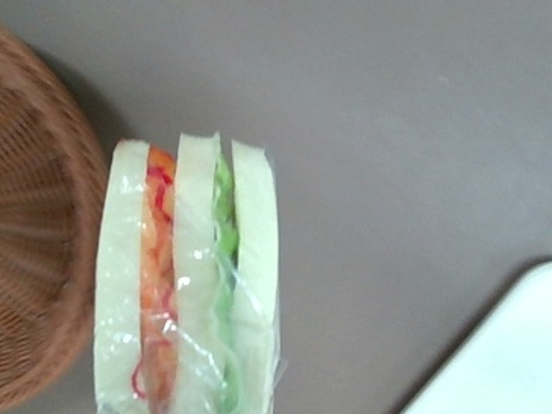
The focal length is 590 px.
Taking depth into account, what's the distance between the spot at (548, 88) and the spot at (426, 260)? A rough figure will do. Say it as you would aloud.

Fourteen centimetres

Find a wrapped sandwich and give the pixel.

(182, 338)

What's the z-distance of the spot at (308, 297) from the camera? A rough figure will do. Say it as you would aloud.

Forty-four centimetres

